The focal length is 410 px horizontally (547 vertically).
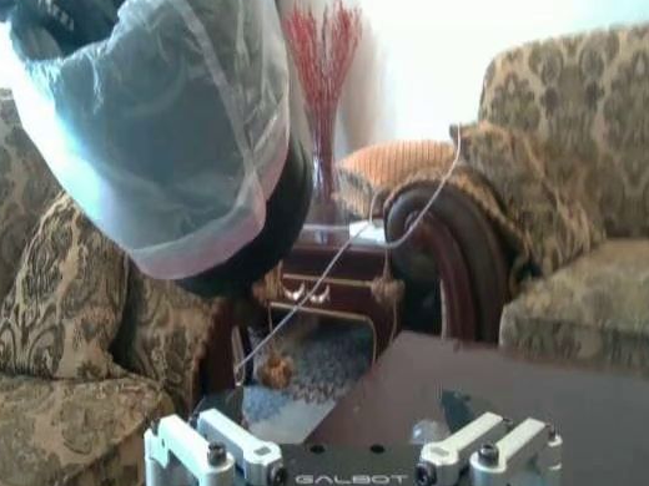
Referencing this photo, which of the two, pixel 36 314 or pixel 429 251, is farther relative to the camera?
pixel 429 251

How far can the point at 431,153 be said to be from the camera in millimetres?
1609

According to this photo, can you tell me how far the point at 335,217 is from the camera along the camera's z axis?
1.713m

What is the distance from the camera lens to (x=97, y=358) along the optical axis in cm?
79.0

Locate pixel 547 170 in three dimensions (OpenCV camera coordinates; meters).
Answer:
(0.629, -0.154, 1.160)

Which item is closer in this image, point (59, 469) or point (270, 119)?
point (270, 119)

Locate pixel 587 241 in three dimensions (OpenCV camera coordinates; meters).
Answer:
(0.745, -0.003, 1.159)

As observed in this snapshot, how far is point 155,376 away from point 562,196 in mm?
1106

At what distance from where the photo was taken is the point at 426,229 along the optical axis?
3.520ft

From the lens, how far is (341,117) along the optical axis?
2.246 m

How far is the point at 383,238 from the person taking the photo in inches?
48.81

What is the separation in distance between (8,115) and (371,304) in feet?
3.608

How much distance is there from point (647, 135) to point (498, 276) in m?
0.675

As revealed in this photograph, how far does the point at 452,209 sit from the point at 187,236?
0.831 m

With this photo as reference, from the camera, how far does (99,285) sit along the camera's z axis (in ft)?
2.724

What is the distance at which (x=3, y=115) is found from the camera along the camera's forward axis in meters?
1.073

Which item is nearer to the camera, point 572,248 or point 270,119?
point 270,119
